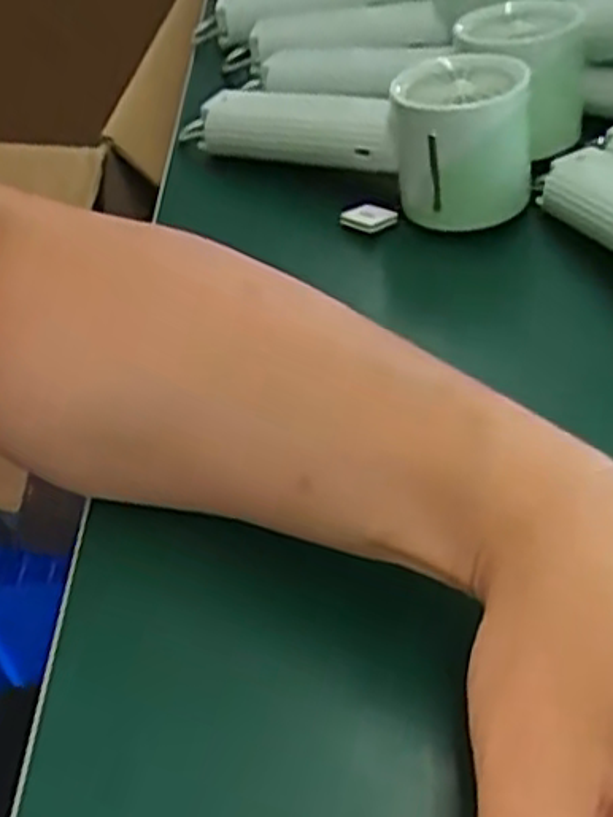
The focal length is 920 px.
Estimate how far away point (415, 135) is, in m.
0.424
